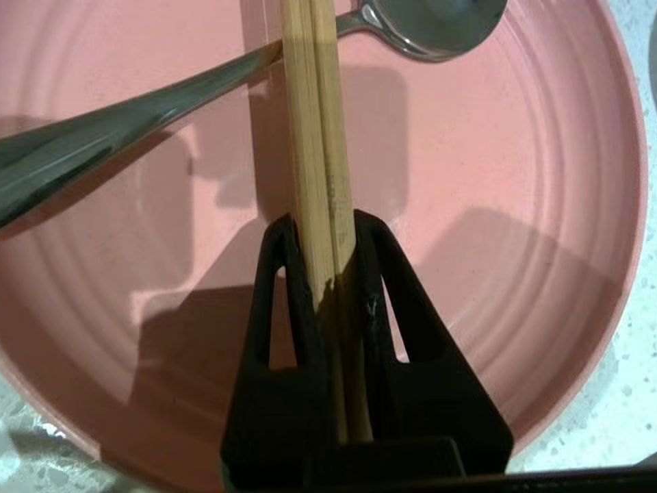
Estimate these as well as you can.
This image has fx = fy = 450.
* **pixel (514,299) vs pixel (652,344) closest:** Pixel (514,299)
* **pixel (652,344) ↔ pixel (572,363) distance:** 71 mm
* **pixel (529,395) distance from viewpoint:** 132 mm
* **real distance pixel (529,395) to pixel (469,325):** 26 mm
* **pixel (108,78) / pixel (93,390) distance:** 85 mm
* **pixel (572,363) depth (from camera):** 133 mm
